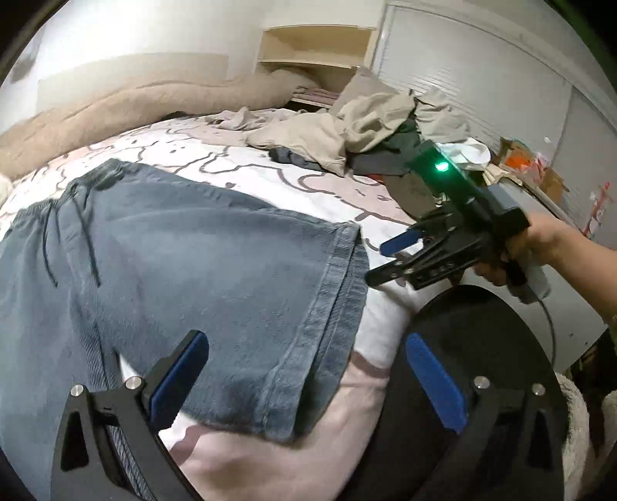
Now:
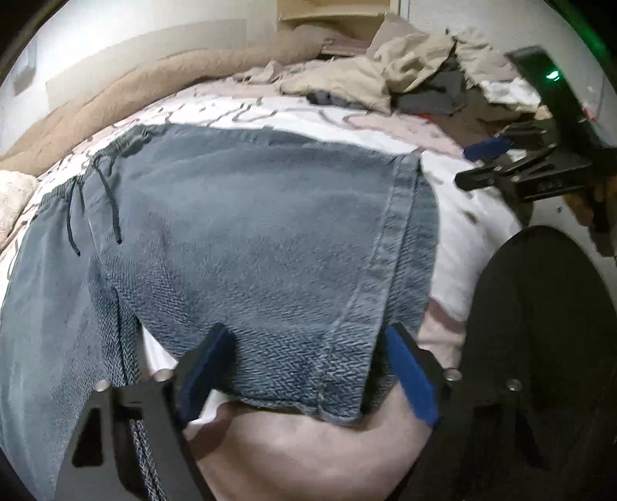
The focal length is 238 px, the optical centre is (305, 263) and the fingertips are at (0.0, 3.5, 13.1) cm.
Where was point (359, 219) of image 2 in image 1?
[300, 285]
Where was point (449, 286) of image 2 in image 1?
[372, 341]
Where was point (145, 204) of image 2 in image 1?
[120, 251]
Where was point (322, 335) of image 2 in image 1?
[265, 377]
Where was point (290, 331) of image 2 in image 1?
[241, 373]
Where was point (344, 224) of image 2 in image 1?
[288, 289]
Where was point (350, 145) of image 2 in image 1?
[300, 213]
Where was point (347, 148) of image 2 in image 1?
[297, 216]
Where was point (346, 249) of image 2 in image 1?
[286, 311]
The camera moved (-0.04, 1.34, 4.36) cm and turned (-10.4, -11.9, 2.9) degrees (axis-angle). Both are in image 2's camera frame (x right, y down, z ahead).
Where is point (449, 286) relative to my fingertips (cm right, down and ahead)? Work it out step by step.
Same point in image 1: (372, 341)
Lens distortion: too large to triangulate
Depth: about 14.9 cm
Right of the camera: about 10.4 cm
Down from the camera: about 1.7 cm
From the fingertips = (right, down, depth) - fingertips = (10.4, 1.7, 14.9) - (0.0, 3.5, 13.1) = (10.4, -1.8, 1.8) cm
Between the fingers? no
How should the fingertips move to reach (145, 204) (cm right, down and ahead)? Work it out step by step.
Same point in image 1: (120, 251)
Lens distortion: too large to triangulate
Depth: about 19.6 cm
Right of the camera: about -16.2 cm
Down from the camera: about -6.0 cm
From the fingertips = (right, down, depth) - fingertips = (-16.2, -6.0, 19.6) - (0.0, 3.5, 13.1) = (-16.2, -9.5, 6.5) cm
Between the fingers? no
